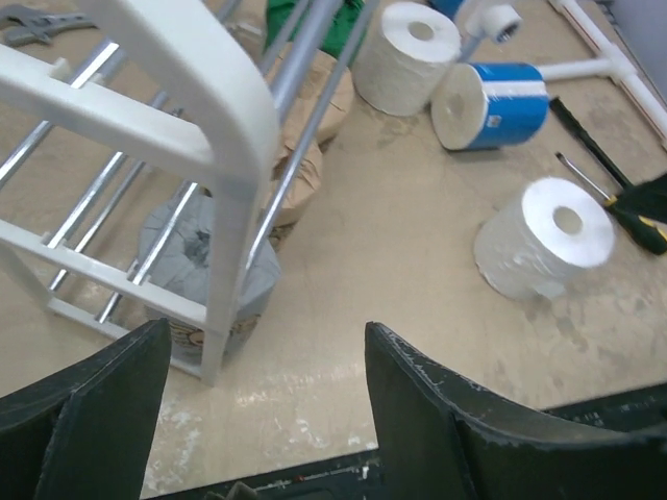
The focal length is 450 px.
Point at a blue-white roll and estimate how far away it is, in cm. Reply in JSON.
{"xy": [490, 99], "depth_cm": 54.9}
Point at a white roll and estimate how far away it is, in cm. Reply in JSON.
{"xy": [545, 239], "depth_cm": 47.2}
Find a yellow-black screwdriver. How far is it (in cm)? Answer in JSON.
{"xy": [646, 236], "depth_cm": 61.2}
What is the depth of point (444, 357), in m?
0.504
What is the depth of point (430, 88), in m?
0.607
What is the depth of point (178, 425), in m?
0.424
